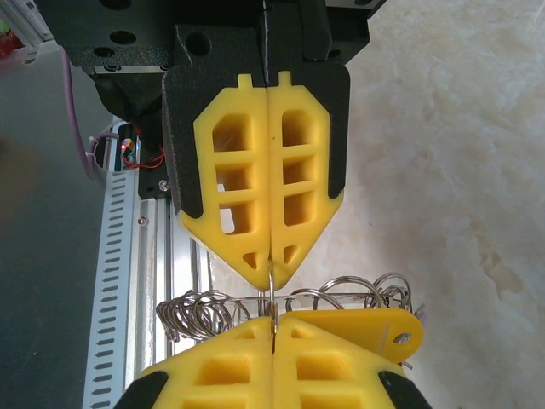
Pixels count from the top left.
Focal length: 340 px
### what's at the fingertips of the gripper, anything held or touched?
There's a thin silvery metal piece at the fingertips, part of a bunch of metal rings.

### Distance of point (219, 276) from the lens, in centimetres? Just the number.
34.8

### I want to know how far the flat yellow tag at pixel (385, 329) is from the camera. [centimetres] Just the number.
10.3

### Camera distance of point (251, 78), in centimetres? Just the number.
9.0

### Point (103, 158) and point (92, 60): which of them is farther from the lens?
point (103, 158)

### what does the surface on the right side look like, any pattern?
It's pale beige-grey with a faint mottled, marble-like pattern.

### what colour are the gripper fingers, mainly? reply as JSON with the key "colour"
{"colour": "yellow"}

